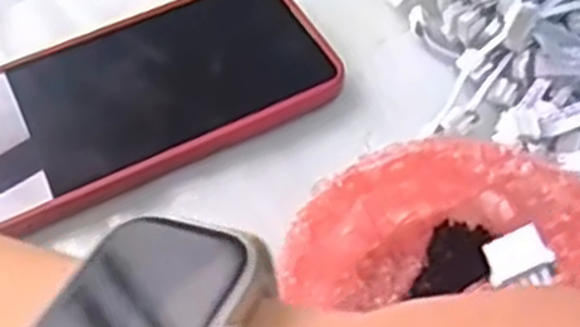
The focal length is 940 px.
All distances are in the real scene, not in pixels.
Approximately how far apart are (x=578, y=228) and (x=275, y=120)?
0.456 ft

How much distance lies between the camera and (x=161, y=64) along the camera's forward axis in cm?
40.5

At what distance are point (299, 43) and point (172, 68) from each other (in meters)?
0.056

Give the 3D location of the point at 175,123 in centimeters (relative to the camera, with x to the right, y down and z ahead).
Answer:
(-4.7, -1.6, 38.4)

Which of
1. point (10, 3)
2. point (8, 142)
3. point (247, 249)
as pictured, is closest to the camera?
point (247, 249)

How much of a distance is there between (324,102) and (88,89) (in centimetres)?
10.0

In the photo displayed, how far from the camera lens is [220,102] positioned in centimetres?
38.9

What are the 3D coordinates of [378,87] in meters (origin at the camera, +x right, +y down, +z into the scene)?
(0.039, -0.034, 0.415)

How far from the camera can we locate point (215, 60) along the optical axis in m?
0.403

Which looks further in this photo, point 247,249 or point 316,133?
point 316,133

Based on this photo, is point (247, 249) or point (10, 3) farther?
point (10, 3)

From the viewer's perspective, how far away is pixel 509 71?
403mm

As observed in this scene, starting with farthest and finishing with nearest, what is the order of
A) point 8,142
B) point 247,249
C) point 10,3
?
point 10,3
point 8,142
point 247,249

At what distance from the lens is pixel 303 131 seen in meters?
0.399

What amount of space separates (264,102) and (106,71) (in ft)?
0.233

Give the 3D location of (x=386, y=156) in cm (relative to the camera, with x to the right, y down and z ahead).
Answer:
(3.4, -0.2, 32.7)

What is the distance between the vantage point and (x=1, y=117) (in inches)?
15.35

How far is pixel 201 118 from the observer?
38.5 cm

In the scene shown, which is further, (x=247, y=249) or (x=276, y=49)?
(x=276, y=49)

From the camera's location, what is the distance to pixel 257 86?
393 millimetres

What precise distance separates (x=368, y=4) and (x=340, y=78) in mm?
57

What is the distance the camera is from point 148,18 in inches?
16.65
